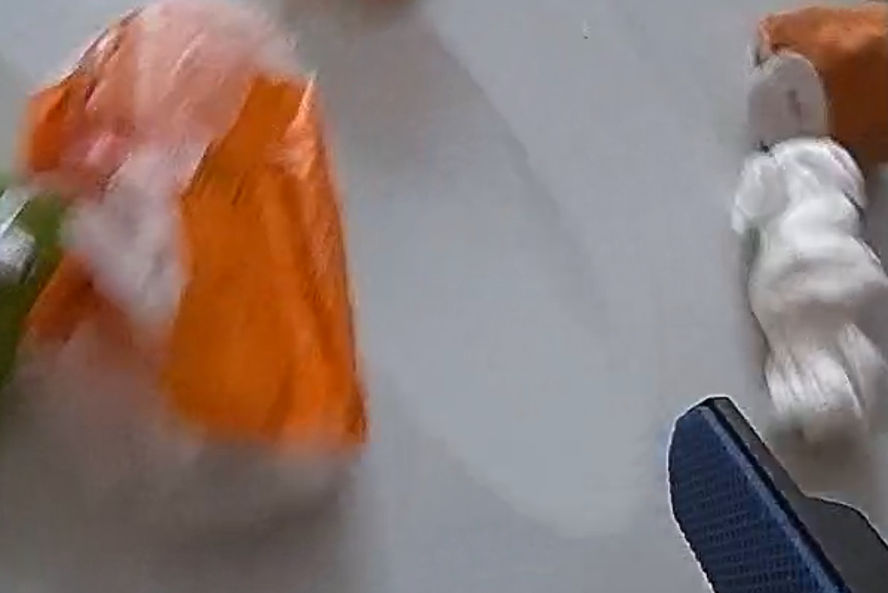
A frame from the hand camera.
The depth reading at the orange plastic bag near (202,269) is 161mm.
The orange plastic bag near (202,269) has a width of 54mm.
